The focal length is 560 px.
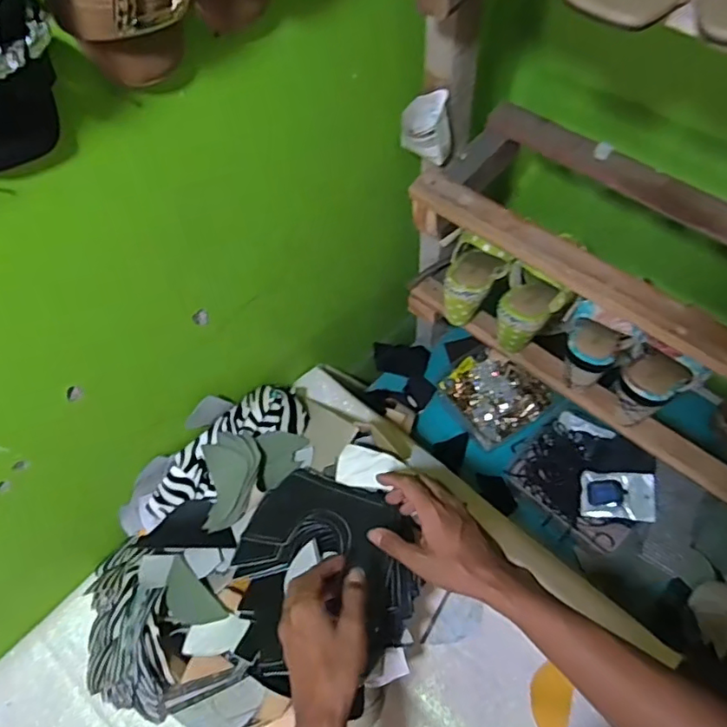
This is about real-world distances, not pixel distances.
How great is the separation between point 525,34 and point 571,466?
2.073 ft

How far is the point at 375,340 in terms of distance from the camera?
1.04 meters

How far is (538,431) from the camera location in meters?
0.94

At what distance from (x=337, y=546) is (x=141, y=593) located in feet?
0.79

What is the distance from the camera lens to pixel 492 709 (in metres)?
0.67

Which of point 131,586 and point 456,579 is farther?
point 131,586

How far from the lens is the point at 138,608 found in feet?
2.14

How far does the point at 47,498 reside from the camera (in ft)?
2.02

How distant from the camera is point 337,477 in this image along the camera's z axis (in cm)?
68.8

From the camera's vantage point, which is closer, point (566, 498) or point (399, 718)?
point (399, 718)

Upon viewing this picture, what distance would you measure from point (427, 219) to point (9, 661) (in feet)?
2.54

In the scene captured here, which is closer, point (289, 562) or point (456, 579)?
point (456, 579)

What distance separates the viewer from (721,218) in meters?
0.61

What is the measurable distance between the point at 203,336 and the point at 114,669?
39.4 centimetres

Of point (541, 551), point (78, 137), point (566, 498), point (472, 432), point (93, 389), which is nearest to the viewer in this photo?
point (78, 137)

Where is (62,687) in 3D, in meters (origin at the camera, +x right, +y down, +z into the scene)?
(-0.375, 0.403, 0.702)

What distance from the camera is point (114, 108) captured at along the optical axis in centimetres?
41.6

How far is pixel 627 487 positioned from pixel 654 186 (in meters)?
0.43

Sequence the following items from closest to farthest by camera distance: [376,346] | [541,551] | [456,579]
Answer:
[456,579] < [541,551] < [376,346]

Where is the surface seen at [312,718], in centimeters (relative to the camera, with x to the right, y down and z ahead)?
(-3.8, 26.8, 42.6)

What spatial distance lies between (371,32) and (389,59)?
45 millimetres

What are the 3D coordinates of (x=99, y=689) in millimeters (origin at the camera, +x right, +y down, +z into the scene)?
(-321, 395, 685)

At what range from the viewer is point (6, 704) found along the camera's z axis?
2.280ft
